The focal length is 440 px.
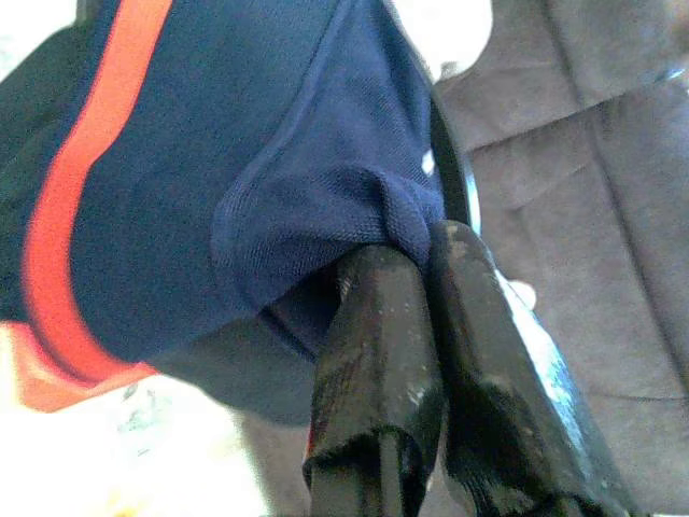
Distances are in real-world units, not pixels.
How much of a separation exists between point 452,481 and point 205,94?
11.9 centimetres

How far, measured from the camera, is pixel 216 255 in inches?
3.55

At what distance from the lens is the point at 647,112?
840 millimetres

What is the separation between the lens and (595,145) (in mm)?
864

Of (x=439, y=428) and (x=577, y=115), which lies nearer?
(x=439, y=428)

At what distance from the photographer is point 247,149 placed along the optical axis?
11.5 centimetres

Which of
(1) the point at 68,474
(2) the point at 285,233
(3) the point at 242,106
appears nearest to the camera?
(2) the point at 285,233

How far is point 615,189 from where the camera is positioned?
0.852 meters

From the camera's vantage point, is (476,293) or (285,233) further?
(285,233)

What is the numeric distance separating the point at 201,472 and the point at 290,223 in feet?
2.829

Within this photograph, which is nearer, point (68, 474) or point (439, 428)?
point (439, 428)

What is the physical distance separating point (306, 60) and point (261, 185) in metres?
0.051

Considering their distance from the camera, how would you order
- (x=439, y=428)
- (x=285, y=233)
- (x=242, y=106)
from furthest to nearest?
(x=242, y=106)
(x=285, y=233)
(x=439, y=428)

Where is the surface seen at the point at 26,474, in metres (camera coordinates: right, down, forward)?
(-0.474, 0.328, 0.635)

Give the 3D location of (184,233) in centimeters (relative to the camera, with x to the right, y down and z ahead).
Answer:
(-3.8, -0.4, 10.0)

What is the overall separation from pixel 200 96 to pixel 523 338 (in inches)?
4.47

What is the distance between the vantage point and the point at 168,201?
10.9cm

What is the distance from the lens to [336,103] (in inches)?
4.76

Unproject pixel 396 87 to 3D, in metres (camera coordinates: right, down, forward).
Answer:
(0.014, -0.049, 0.129)

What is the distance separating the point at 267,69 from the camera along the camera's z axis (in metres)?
0.127

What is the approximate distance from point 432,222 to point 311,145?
0.134 ft

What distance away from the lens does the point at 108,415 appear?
0.720 metres

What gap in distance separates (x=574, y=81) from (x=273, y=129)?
3.050 ft
